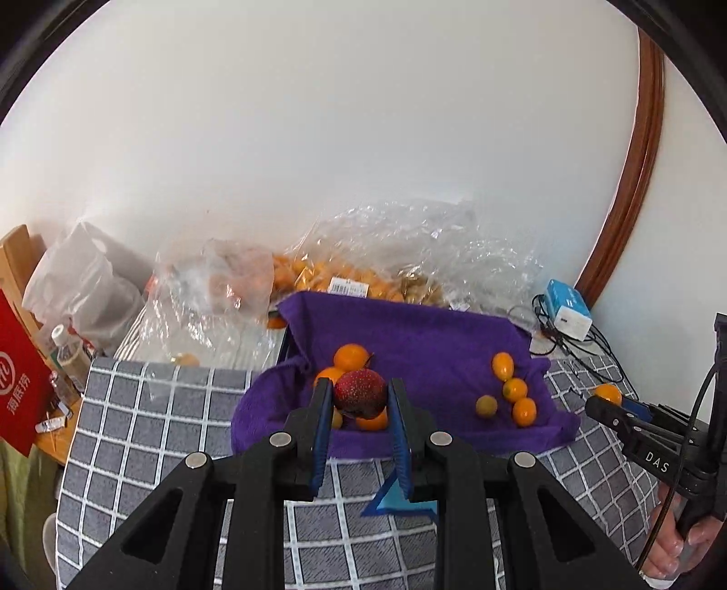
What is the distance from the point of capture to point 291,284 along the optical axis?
418 millimetres

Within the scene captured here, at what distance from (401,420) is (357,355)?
21.7 cm

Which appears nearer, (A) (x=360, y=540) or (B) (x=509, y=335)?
(A) (x=360, y=540)

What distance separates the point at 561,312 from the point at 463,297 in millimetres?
245

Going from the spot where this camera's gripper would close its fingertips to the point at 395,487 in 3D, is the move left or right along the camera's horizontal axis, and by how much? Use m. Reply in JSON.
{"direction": "right", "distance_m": 0.032}

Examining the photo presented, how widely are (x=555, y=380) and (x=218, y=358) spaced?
0.478m

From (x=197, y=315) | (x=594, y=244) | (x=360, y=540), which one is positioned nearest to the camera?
(x=360, y=540)

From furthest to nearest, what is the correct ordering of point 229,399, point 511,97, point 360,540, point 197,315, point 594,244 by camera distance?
point 594,244
point 511,97
point 197,315
point 229,399
point 360,540

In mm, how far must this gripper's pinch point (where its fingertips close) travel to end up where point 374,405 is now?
18

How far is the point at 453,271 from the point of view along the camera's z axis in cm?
45.5

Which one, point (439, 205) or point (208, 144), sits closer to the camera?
point (208, 144)

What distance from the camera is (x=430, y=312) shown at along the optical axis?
0.394 m

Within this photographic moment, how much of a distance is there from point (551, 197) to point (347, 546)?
66.1 centimetres

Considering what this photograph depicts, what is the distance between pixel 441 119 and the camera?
35.7cm

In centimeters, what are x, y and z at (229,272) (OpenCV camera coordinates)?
(-17.2, -5.5, 33.6)

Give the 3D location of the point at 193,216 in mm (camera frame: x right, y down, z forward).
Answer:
(-293, -170, 404)

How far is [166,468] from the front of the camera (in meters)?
0.183

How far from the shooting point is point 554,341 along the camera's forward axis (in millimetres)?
444

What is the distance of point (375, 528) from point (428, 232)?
42.9 cm

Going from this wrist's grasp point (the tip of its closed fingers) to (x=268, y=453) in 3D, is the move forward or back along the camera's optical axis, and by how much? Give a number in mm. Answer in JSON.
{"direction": "back", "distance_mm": 63}

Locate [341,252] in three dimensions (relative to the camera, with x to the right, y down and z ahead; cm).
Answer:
(-2.9, -9.6, 42.6)

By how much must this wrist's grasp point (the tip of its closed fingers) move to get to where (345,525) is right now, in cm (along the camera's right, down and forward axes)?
(-1.3, 14.4, 5.5)

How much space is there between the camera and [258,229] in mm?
440

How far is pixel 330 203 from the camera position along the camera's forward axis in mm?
430

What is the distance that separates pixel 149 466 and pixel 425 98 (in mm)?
589

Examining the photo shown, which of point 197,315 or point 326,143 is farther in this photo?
point 326,143

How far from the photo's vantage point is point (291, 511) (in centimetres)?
18.8
